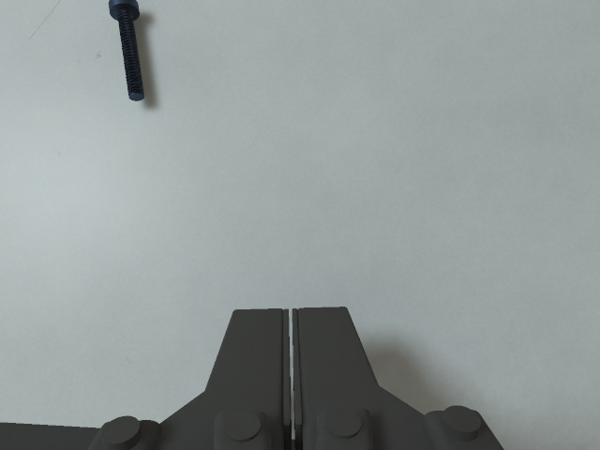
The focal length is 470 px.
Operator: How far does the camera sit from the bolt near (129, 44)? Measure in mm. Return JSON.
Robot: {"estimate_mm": 121}
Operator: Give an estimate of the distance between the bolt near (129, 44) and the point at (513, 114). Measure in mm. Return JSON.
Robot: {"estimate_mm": 99}
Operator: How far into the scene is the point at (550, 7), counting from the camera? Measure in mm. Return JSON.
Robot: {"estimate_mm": 121}
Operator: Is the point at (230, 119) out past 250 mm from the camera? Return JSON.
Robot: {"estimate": false}
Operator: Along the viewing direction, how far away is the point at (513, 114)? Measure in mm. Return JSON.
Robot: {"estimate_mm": 116}
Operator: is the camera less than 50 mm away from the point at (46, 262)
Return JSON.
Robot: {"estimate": false}
